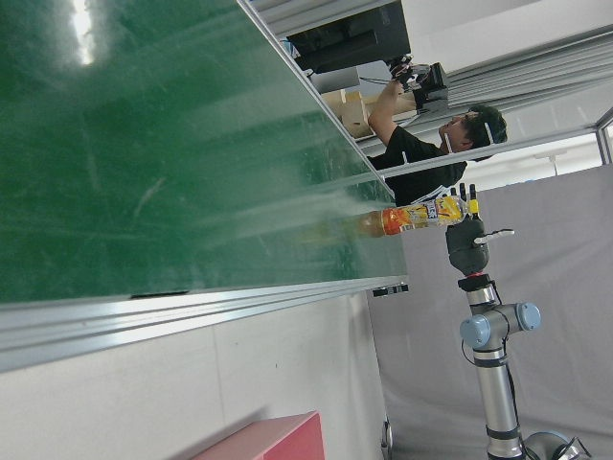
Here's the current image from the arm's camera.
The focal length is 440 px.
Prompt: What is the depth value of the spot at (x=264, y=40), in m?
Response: Its depth is about 0.426 m.

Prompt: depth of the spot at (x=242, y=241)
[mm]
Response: It's about 297 mm away.

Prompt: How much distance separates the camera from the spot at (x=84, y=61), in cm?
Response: It's about 18.1 cm away.

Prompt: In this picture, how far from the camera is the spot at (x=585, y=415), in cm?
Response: It's about 143.8 cm away.

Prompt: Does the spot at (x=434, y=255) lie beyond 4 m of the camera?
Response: no

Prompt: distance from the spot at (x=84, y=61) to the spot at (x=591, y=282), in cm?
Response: ~166.3 cm

